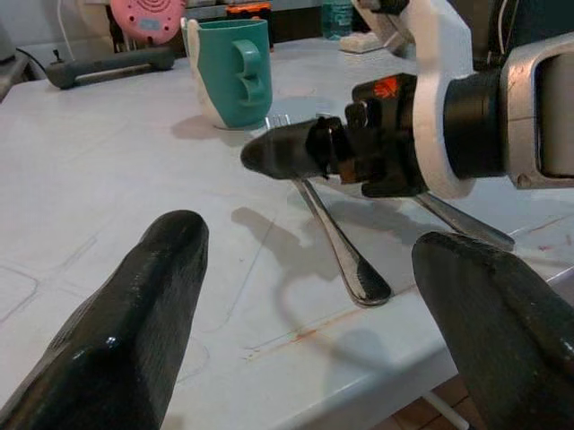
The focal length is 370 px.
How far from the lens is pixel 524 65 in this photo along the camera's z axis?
0.423 feet

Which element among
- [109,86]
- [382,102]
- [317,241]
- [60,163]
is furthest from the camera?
[109,86]

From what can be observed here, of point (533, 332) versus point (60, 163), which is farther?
point (60, 163)

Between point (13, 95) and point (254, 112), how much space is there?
478 millimetres

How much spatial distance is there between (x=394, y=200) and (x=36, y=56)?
41.84 inches

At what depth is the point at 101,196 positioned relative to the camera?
274mm

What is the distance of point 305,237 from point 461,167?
9.7 cm

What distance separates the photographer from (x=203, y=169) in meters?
0.302

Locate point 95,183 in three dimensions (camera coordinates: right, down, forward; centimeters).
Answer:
(-16.1, -2.4, 29.4)

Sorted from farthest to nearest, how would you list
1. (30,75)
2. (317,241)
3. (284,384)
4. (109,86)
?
(30,75)
(109,86)
(317,241)
(284,384)

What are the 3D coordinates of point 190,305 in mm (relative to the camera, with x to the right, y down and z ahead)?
(-25, 23, 88)

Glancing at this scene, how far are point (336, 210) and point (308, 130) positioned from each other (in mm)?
63

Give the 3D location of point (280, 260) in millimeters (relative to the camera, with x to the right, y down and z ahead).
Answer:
(-7, 27, 203)

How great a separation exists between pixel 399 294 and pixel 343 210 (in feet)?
0.256

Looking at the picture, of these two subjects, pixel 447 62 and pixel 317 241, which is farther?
pixel 317 241

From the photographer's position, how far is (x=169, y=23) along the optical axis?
68.3cm

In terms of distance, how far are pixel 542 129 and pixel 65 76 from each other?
0.666 metres

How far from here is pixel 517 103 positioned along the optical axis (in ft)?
0.430

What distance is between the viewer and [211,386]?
0.468ft

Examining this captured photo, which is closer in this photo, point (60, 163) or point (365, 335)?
point (365, 335)

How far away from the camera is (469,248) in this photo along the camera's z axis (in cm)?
8.3

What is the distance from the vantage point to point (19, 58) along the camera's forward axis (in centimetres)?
81.8

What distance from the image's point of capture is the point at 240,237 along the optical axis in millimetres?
222
